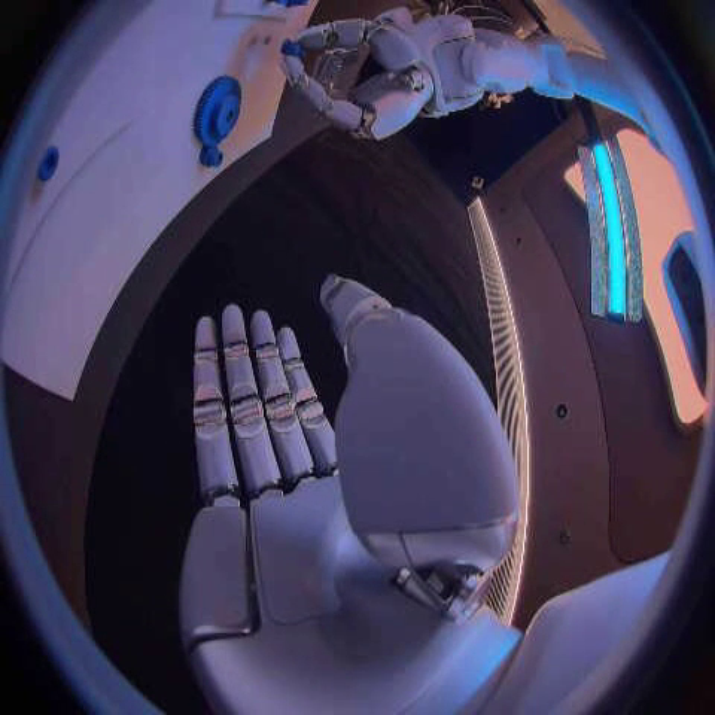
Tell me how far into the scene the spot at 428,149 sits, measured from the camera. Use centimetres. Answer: Depth: 187 centimetres.
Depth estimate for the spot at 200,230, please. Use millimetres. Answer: It's roughly 232 millimetres from the lens.
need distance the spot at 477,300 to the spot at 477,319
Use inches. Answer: Somewhere around 7 inches.
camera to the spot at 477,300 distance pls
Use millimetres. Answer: Somewhere near 1434 millimetres.
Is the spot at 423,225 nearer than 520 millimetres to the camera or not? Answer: No.
